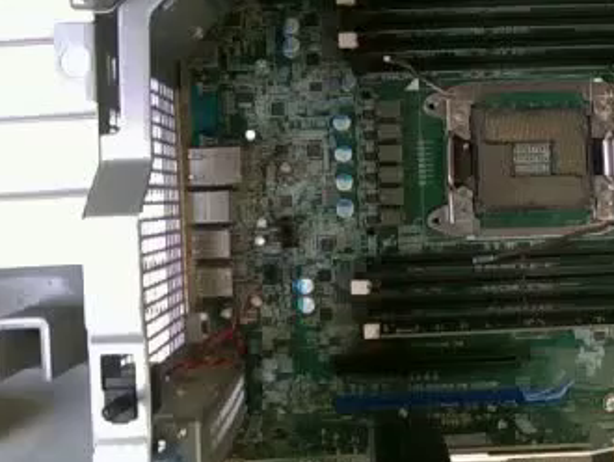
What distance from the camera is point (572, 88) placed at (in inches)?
13.69

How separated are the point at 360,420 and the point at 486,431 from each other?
0.071m

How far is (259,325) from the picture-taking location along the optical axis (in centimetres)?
36.3

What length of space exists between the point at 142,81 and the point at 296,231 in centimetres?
14.9

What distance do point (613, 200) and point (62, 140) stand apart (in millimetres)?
278

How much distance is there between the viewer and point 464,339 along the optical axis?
0.356m

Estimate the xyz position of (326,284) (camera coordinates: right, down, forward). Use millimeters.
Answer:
(10, 26, 359)

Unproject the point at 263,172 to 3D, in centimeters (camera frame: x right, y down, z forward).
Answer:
(-2.1, -2.9, 36.0)

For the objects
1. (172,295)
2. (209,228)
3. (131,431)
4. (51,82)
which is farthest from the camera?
(51,82)

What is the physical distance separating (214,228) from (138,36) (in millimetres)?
134

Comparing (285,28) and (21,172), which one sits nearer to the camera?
(285,28)

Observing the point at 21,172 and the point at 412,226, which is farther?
the point at 21,172

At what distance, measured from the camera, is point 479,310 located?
0.348 metres

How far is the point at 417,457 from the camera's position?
0.127 meters

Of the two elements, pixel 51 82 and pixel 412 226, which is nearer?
pixel 412 226

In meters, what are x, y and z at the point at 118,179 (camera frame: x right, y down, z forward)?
(-0.056, -0.015, 0.220)

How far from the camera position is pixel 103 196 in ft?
0.707

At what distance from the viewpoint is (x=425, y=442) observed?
0.443 ft

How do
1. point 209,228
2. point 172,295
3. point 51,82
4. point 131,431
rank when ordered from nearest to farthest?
point 131,431 → point 172,295 → point 209,228 → point 51,82

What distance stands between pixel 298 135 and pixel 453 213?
84mm

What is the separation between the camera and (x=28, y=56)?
0.381 metres

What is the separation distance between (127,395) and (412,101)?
20.6 cm

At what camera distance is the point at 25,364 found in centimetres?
36.4
